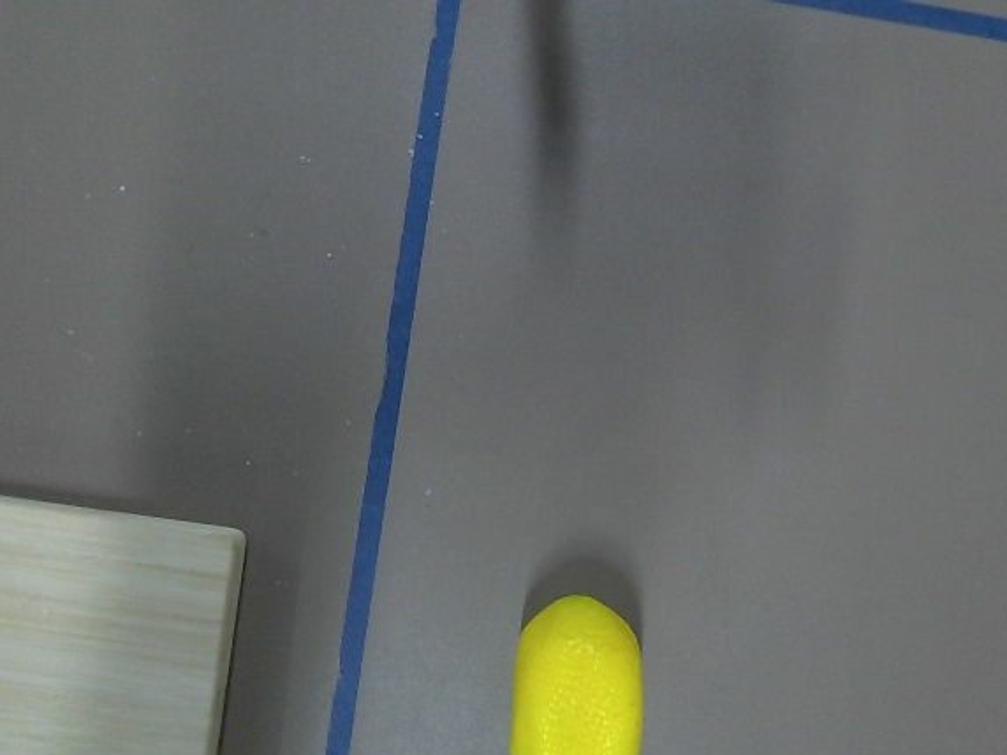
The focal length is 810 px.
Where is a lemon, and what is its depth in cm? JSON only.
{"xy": [576, 706], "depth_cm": 30.7}
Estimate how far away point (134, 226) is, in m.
0.344
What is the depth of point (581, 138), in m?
0.351
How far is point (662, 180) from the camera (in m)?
0.352
